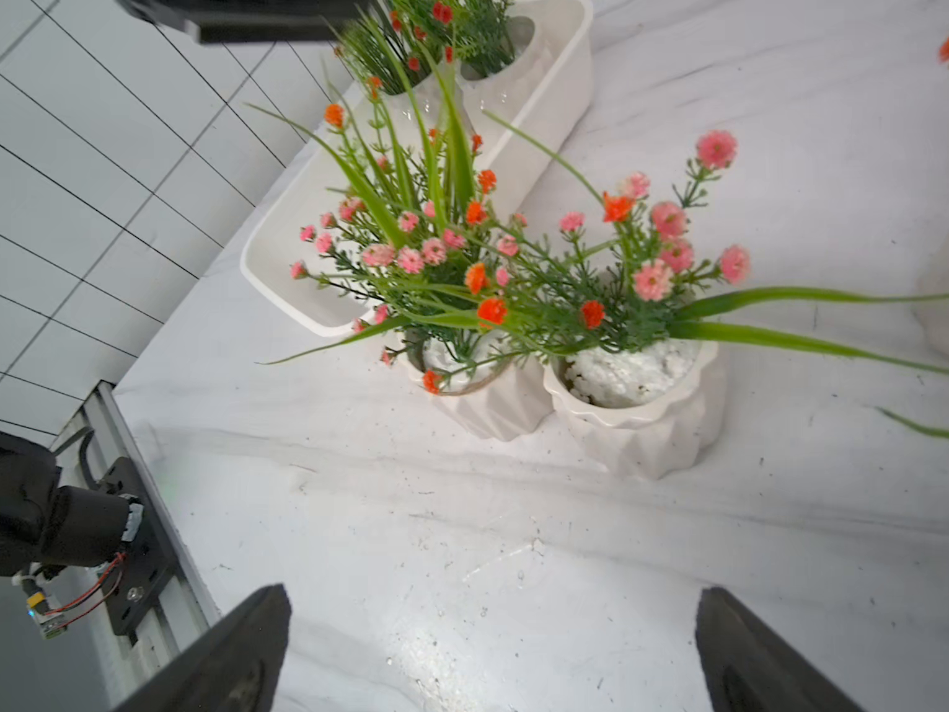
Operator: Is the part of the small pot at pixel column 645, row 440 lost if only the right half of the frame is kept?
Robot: No.
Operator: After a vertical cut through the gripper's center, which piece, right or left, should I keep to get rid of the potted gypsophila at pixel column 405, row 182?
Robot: Right.
